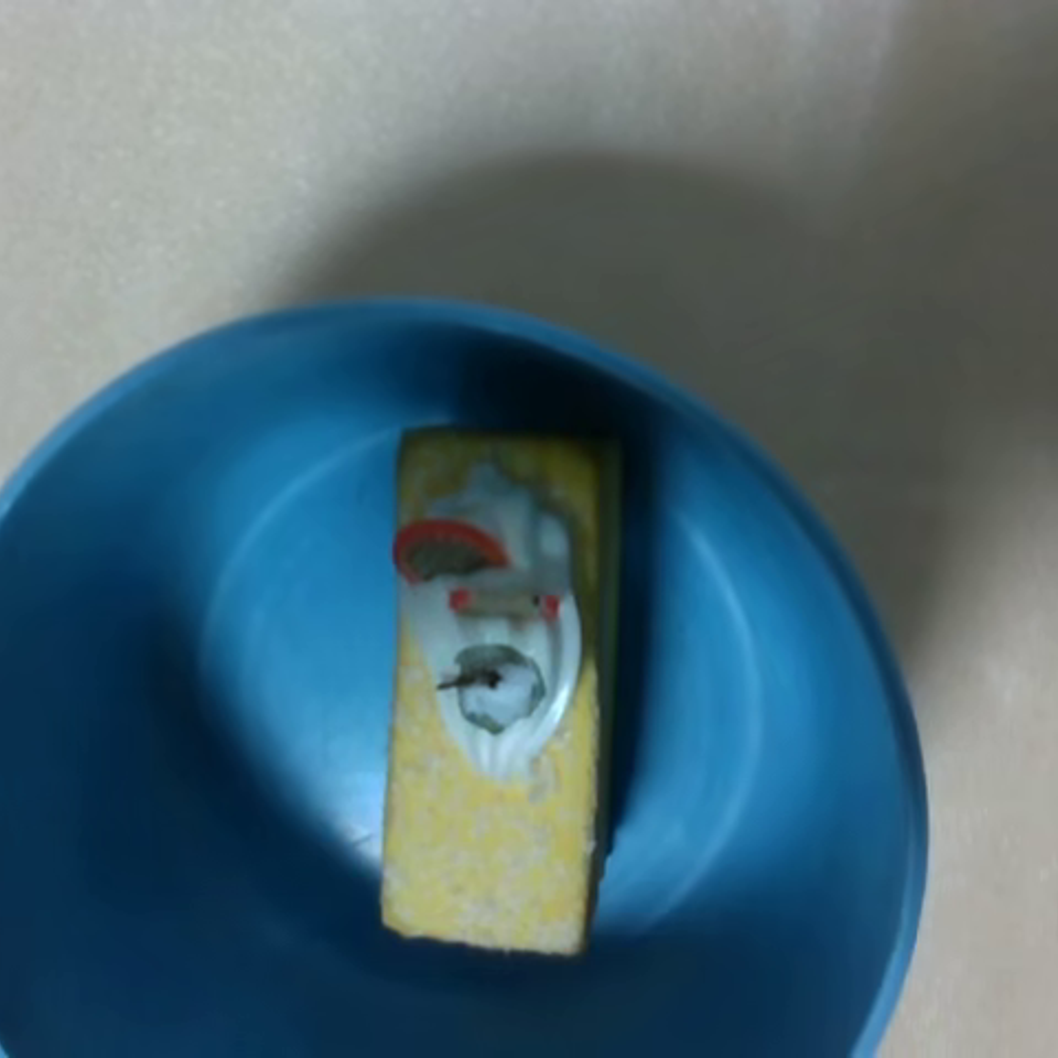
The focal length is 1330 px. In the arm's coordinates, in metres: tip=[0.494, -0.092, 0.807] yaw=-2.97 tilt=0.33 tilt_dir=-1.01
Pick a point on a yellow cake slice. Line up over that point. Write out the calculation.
Yellow cake slice: pixel (501, 695)
Spot straight below the gripper: (536, 758)
Gap right in the image ≈ -0.004 m
Gap up in the image ≈ 0.008 m
Image right, in the arm's axes = (cos(yaw), sin(yaw)) = (cos(-2.97), sin(-2.97)) = (-0.985, -0.171)
Image up, in the arm's axes = (-sin(yaw), cos(yaw)) = (0.171, -0.985)
Move = gap right × image right + gap up × image up = -0.004 × (-0.985, -0.171) + 0.008 × (0.171, -0.985) = (0.005, -0.007) m
Target = tip + move = (0.494, -0.092) + (0.005, -0.007) = (0.499, -0.099) m
Distance to move = √(0.005² + (-0.007)²) = 0.009 m
Already lined up (within 0.02 m)? 0.009 < 0.02, so yes
